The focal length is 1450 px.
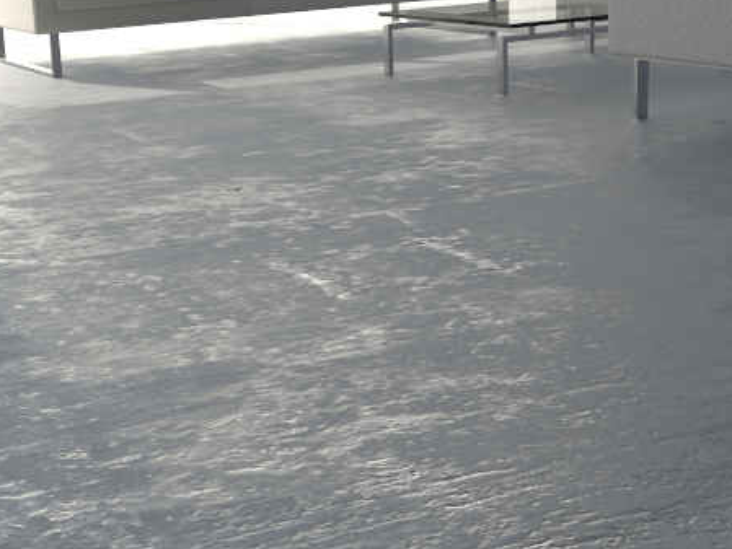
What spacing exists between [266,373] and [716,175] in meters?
1.35

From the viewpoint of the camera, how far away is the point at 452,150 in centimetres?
315

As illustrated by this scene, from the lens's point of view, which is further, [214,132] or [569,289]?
[214,132]

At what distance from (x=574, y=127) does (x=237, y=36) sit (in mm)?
2954

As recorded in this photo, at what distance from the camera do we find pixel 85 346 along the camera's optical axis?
183 cm

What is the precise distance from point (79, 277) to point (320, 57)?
3.04m

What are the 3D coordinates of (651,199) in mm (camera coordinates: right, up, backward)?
(495, 131, -2587)

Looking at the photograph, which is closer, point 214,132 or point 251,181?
point 251,181

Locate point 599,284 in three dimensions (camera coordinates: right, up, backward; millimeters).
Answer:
(322, -14, -2051)

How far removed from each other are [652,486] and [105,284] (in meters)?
1.03

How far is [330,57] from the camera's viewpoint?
5.09 meters

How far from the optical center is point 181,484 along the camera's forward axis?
54.5 inches

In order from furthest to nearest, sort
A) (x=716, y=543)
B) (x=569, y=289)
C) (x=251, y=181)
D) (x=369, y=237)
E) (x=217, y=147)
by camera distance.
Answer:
(x=217, y=147) > (x=251, y=181) > (x=369, y=237) > (x=569, y=289) > (x=716, y=543)

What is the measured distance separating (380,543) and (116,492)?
0.28m

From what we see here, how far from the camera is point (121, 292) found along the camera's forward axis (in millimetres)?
2089

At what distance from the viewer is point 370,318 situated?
192 cm

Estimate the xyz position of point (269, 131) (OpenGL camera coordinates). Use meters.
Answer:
(-0.24, 0.35, -3.52)

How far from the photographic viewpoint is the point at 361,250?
2.29 metres

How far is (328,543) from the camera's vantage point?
125 centimetres

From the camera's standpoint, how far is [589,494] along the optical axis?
1344 millimetres

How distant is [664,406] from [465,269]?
2.06 feet

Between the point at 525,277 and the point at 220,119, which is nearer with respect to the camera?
the point at 525,277

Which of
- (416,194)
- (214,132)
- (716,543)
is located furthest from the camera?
(214,132)
